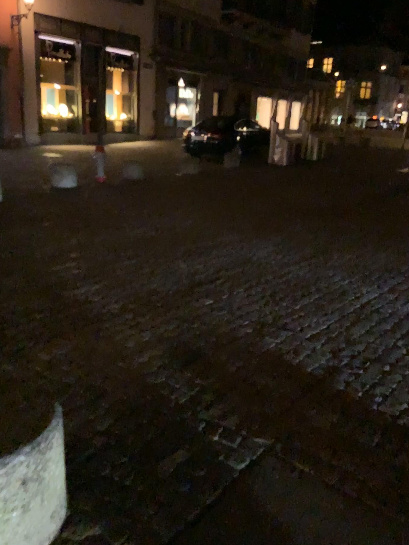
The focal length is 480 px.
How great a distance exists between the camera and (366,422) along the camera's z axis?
2281mm

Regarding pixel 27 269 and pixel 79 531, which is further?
pixel 27 269

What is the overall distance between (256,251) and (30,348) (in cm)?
271

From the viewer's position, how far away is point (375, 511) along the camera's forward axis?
1765mm

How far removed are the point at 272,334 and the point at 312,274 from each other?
1361mm

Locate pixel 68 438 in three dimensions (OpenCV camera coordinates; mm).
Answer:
(-581, 706, 2057)

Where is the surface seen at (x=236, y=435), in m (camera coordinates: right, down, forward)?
(0.14, 0.72, 2.14)

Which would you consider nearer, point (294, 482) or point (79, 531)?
point (79, 531)

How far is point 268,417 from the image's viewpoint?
2.27 meters

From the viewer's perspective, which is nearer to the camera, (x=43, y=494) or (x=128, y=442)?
(x=43, y=494)

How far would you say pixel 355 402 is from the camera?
2.43m

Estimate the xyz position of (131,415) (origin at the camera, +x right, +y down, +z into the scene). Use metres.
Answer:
(-0.34, 0.66, 2.23)

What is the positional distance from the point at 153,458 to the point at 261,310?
172 cm

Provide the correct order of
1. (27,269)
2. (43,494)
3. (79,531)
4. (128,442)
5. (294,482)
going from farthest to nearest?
(27,269) > (128,442) > (294,482) > (79,531) > (43,494)

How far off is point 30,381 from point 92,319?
130 centimetres

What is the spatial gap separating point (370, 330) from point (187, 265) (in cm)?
179

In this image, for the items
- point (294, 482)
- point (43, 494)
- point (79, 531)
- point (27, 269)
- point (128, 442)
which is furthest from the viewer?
point (27, 269)

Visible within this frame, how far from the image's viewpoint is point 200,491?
182 cm

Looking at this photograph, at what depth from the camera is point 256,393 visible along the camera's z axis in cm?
247

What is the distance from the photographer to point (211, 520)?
5.56ft

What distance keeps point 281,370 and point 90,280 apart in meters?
1.90

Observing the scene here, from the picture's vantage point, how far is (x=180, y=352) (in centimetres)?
286

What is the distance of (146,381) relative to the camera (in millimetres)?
2525
